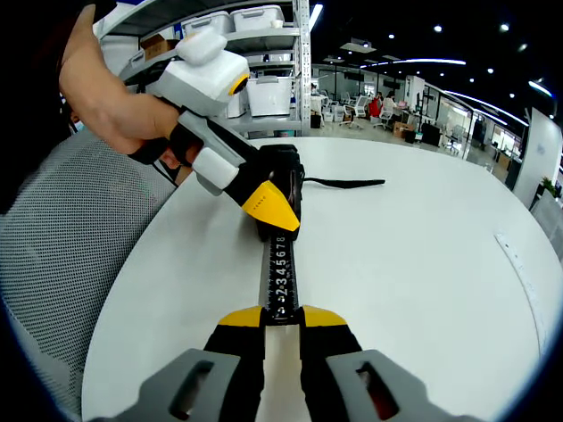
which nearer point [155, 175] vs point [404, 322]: point [404, 322]
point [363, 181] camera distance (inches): 11.1
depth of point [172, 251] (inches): 7.3
